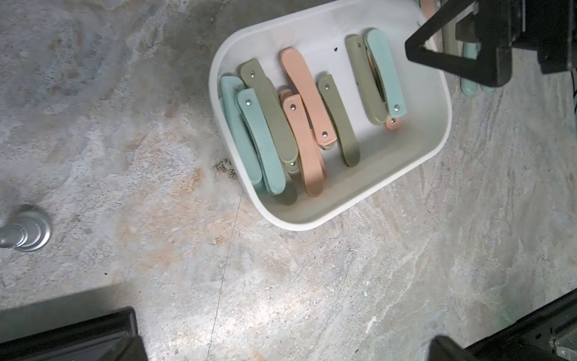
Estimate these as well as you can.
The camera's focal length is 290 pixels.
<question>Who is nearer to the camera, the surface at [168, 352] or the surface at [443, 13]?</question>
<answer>the surface at [443, 13]</answer>
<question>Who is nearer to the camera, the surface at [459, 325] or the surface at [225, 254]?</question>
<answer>the surface at [225, 254]</answer>
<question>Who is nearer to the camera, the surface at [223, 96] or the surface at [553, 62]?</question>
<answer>the surface at [553, 62]</answer>
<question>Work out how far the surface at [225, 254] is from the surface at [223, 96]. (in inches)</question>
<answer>about 5.6 in</answer>
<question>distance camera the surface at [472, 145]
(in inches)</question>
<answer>about 16.8 in</answer>
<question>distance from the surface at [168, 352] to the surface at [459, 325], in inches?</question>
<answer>about 15.0 in</answer>
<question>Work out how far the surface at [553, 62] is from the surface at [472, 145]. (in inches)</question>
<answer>about 10.6 in</answer>
